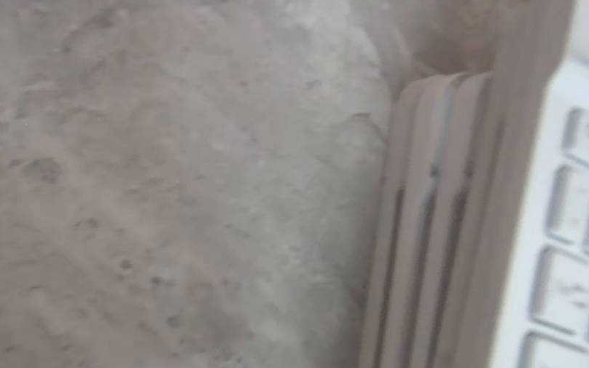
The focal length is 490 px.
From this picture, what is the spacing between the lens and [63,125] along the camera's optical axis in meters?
0.099

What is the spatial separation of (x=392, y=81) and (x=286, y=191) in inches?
1.77

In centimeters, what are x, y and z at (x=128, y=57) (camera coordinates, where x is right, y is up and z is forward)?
(-3.8, 2.8, 11.0)

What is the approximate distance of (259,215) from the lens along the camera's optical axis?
0.128 metres

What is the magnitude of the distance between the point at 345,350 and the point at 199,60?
0.081 m

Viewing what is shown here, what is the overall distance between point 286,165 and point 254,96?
0.060 ft

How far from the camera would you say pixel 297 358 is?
13.2cm

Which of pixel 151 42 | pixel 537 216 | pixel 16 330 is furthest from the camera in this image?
pixel 537 216

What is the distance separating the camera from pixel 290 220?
5.25 inches

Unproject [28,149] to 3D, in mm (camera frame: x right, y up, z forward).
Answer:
(-56, 7, 94)

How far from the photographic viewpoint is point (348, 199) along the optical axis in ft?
0.473

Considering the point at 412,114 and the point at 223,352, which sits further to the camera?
the point at 412,114

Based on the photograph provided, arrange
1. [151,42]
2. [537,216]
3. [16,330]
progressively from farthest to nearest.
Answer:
[537,216], [151,42], [16,330]

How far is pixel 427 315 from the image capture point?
0.454 ft

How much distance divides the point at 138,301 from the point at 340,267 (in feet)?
0.188

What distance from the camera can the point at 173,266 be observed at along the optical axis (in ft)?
0.371

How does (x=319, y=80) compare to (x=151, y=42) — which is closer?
(x=151, y=42)

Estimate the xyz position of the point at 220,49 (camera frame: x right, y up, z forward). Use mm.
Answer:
(-19, 31, 124)

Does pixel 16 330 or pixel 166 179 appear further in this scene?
pixel 166 179

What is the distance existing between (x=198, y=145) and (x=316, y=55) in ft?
0.136

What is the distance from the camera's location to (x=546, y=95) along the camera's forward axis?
0.136m

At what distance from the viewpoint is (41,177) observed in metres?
0.096

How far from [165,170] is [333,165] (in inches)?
1.90
